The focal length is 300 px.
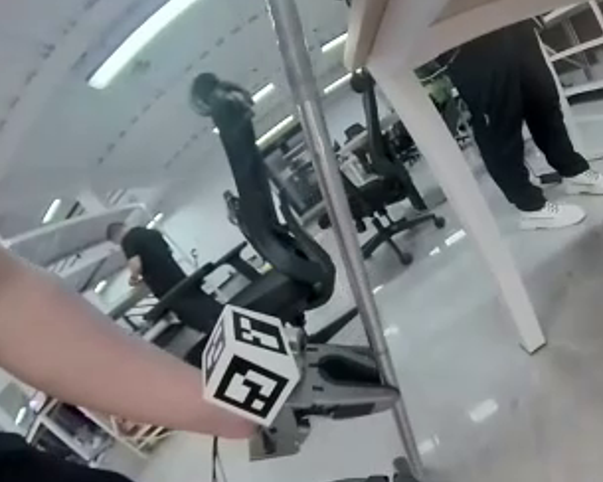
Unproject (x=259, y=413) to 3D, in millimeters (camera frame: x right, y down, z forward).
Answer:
(-42, 142, 229)

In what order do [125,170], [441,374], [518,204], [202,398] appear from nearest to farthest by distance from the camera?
[202,398], [441,374], [518,204], [125,170]

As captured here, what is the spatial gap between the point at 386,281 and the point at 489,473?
3.981 ft

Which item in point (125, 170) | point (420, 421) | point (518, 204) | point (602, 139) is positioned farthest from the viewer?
point (125, 170)

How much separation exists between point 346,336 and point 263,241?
2.080ft

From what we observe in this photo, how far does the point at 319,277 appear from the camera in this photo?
94.7 centimetres

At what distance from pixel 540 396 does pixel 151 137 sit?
5589 millimetres

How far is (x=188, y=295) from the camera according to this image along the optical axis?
0.809m

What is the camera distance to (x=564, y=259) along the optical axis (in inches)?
28.93

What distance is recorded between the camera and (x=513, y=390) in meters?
0.499

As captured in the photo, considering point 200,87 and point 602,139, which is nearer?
point 200,87

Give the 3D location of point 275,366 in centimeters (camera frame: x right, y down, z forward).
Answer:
(-2.4, 9.8, 23.0)

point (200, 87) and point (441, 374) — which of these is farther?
point (200, 87)

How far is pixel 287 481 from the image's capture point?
29.52 inches

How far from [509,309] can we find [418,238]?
1.341 meters

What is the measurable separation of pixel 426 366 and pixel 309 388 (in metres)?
0.671

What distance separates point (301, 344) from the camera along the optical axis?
0.303 m

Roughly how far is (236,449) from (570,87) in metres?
4.553

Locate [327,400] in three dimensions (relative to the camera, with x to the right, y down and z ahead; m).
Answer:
(0.019, 0.149, 0.257)

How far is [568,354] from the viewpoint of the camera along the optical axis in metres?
0.463

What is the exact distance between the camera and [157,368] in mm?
249

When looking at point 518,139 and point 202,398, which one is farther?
point 518,139

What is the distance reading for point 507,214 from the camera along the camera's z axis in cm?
128.5
